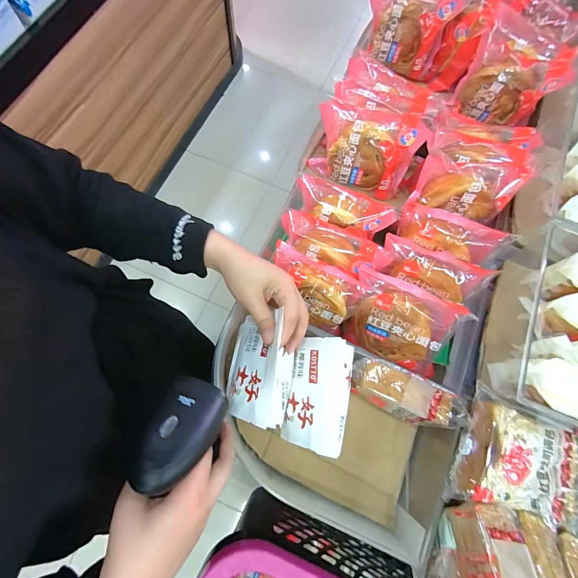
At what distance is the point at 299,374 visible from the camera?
0.362 metres

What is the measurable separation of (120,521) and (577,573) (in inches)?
15.65

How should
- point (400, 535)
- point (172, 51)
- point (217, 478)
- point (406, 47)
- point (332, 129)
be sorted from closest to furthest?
point (217, 478) < point (400, 535) < point (332, 129) < point (406, 47) < point (172, 51)

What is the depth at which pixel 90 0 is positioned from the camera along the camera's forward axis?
2.657ft

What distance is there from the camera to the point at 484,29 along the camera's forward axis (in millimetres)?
440

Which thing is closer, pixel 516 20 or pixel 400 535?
pixel 400 535

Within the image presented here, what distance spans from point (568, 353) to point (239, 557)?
1.403 ft

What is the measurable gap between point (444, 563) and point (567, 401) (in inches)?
8.01

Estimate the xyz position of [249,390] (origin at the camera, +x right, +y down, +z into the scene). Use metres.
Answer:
(-0.042, 0.105, 0.324)

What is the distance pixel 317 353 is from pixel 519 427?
8.59 inches

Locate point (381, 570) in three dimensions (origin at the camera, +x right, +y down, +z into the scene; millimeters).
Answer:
(170, 527, 604)

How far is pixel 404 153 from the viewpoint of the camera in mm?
427

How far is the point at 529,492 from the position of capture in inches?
12.66

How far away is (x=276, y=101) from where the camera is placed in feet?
5.273

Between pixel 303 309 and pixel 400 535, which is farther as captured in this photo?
pixel 400 535

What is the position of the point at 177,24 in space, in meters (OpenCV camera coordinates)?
(-0.452, -1.062, 1.208)

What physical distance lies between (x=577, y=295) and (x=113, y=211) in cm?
49.3

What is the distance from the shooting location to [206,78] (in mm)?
1526

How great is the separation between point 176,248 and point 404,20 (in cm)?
50.0

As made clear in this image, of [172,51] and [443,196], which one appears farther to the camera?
[172,51]

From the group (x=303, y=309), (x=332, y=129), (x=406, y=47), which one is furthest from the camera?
(x=406, y=47)

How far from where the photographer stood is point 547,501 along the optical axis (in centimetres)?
32.2

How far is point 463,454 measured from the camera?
0.348 m
